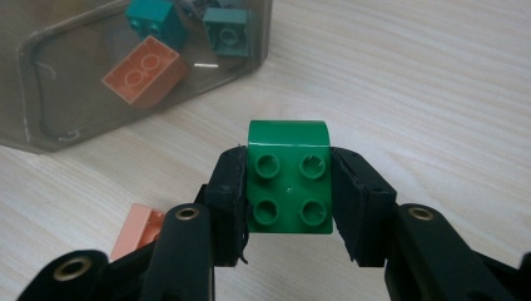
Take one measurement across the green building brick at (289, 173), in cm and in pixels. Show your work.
Physical size ≈ 4.4 cm
Edge pixels: (289, 122), (289, 232)
Size in the image = 232 − 122 = 110 px
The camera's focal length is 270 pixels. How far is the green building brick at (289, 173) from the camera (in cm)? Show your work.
Depth = focal length × physical size / size in the image = 270 × 4.4 / 110 = 10.8 cm
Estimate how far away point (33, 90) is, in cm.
22.1
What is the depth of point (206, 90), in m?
0.211
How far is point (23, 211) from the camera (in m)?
0.186
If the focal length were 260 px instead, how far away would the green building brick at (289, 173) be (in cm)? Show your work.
Depth = focal length × physical size / size in the image = 260 × 4.4 / 110 = 10.4 cm
